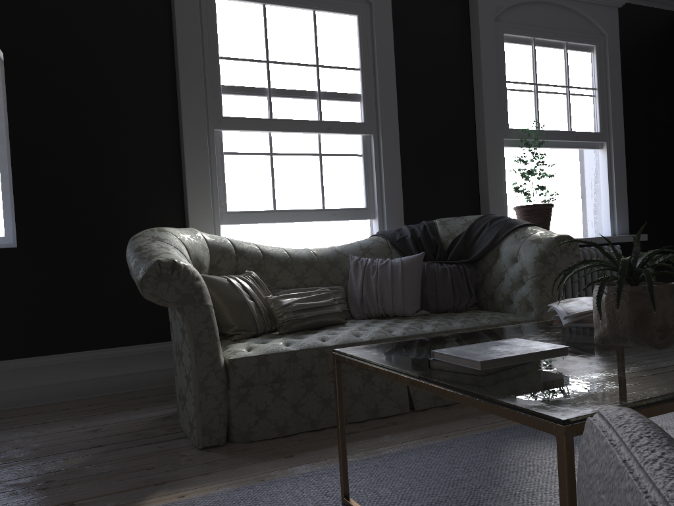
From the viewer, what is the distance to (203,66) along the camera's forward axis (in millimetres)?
4400

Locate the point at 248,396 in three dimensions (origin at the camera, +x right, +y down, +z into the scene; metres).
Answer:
(-0.44, 0.66, 2.93)

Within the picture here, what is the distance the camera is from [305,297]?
361 centimetres

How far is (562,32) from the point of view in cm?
588

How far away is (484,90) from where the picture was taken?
17.8 ft

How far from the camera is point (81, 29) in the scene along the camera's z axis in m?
4.13

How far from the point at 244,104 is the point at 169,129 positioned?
0.61 m

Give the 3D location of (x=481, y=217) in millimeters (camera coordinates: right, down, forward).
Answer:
(1076, -354, 4347)

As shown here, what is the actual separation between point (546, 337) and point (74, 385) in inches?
130

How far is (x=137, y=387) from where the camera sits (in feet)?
13.9

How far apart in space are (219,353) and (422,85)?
3.47 m

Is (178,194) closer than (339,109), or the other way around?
(178,194)

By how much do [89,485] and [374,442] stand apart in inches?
49.7

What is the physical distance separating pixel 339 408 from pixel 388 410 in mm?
1159

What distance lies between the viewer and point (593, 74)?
609 centimetres

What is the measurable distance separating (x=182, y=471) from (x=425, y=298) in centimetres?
210

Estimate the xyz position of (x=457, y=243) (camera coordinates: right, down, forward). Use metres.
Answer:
(0.89, -0.16, 4.29)

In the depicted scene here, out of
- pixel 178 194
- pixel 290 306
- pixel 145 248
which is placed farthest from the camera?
pixel 178 194

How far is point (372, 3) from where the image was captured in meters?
4.96

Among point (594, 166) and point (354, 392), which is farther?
point (594, 166)

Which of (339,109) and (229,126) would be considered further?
(339,109)

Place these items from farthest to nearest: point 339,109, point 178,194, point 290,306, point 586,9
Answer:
point 586,9 → point 339,109 → point 178,194 → point 290,306

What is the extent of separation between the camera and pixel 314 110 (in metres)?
4.78
